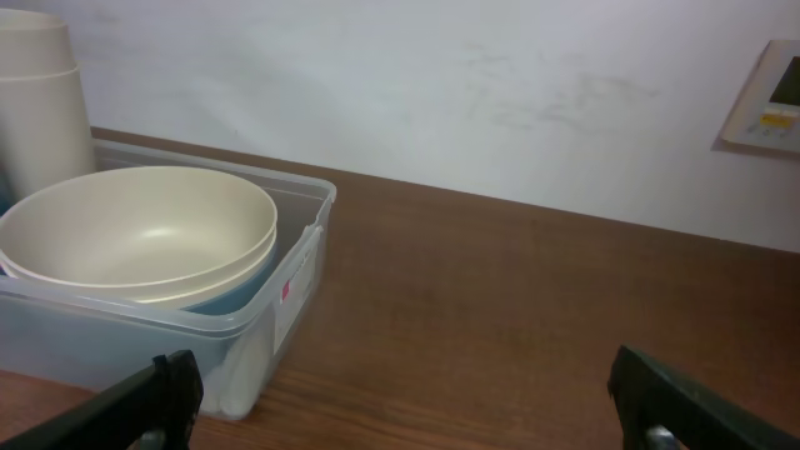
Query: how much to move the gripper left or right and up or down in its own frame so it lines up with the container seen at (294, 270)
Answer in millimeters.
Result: 68 left, then 68 down
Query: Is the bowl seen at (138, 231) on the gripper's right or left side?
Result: left
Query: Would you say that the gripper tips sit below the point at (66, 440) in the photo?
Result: no
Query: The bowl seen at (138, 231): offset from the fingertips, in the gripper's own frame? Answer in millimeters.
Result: 226 left, then 81 down, then 242 forward
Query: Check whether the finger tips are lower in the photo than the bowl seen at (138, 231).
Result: yes
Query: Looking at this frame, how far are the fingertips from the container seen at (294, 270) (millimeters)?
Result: 184
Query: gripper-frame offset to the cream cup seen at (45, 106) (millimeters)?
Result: 259 left, then 27 up, then 230 forward
